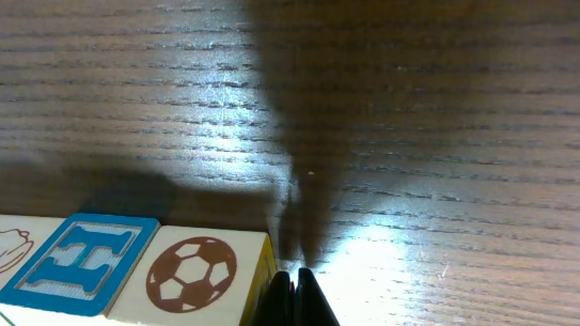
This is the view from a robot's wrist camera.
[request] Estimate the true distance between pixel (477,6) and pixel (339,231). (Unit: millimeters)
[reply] 55 millimeters
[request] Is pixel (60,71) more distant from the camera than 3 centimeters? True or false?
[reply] true
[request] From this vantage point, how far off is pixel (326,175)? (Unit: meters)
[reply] 0.077 meters
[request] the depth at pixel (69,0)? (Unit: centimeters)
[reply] 6.3 centimeters
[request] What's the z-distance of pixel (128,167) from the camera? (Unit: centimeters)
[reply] 8.6 centimeters
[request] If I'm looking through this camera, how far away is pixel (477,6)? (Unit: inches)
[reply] 2.1 inches
